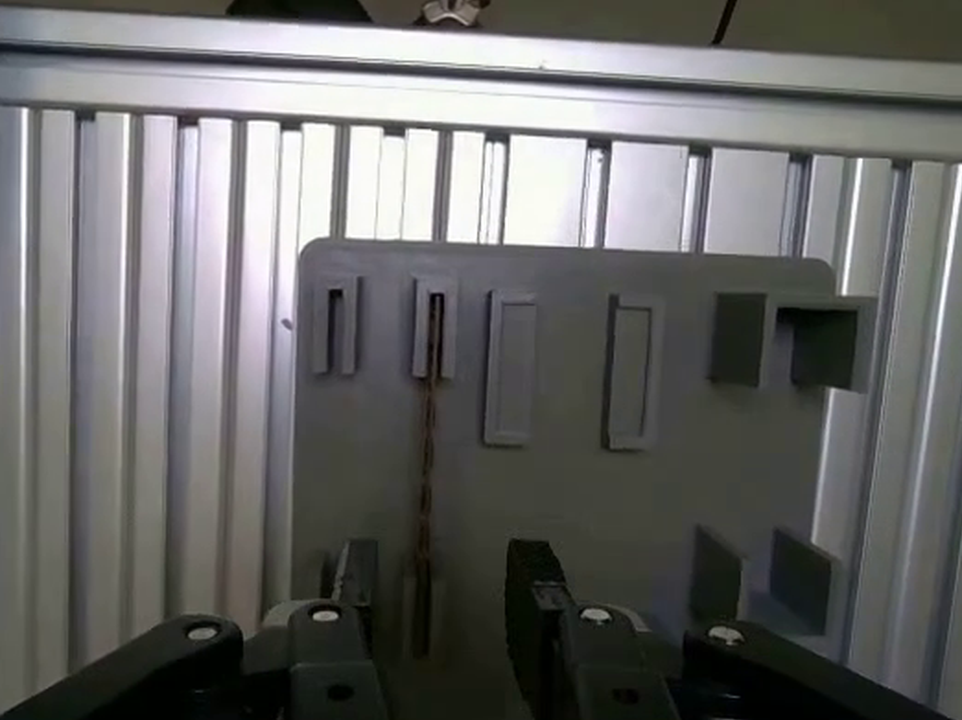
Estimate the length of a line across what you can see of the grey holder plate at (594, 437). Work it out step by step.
Real size ~ 20.7 cm
Edges: (295, 490), (812, 510)
Size in pixels = sqrt((812 - 295)**2 + (510 - 490)**2) = 517 px
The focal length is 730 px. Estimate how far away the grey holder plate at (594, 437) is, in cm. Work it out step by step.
Distance from the camera = focal length * real size / size in pixels = 730 * 20.7 / 517 = 29.2 cm
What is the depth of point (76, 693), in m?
0.088
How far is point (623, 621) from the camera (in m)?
0.112
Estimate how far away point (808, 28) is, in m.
1.026
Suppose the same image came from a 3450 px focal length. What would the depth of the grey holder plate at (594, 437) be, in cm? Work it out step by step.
Distance from the camera = focal length * real size / size in pixels = 3450 * 20.7 / 517 = 138.1 cm
